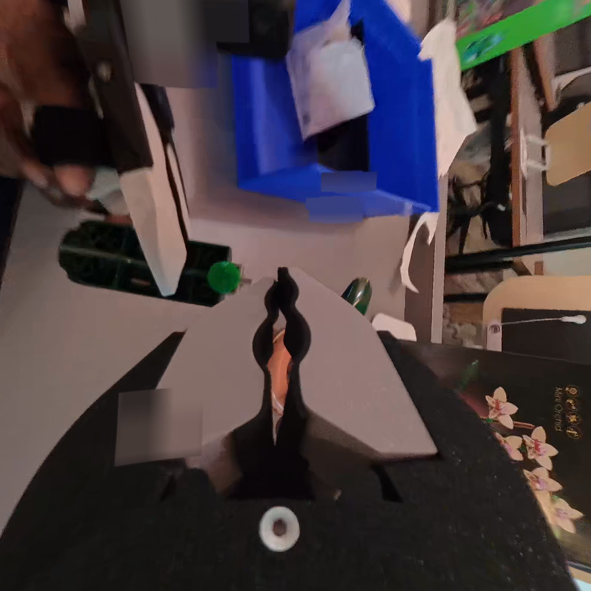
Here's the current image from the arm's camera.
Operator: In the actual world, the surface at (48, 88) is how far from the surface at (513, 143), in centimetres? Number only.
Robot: 209.0
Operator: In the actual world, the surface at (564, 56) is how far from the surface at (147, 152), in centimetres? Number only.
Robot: 343.2
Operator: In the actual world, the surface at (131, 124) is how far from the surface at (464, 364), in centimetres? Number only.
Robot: 37.9
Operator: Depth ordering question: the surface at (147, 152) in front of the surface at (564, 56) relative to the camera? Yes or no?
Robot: yes
